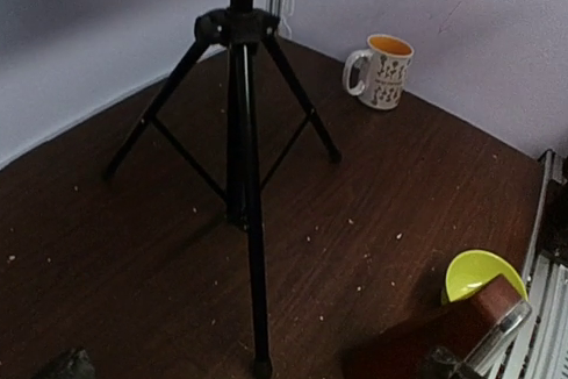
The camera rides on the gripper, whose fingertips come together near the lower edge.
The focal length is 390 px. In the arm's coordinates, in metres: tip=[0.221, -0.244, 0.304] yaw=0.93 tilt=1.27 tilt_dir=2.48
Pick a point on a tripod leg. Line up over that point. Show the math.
Tripod leg: at (192, 56)
Going straight down, the gripper lands: below the image
Error right in the image ≈ -0.055 m
Error up in the image ≈ 0.295 m
Image right, in the arm's axes = (cos(yaw), sin(yaw)) = (cos(0.93), sin(0.93)) = (0.598, 0.802)
Image up, in the arm's axes = (-sin(yaw), cos(yaw)) = (-0.802, 0.598)
Move = error right · image right + error up · image up = -0.055 · (0.598, 0.802) + 0.295 · (-0.802, 0.598) = (-0.269, 0.132) m
Goal = tip + move = (0.221, -0.244) + (-0.269, 0.132) = (-0.048, -0.112) m
Distance to move = √((-0.269)² + 0.132²) = 0.300 m
Lined up before the move (within 0.02 m)? 0.300 ≥ 0.02, so no
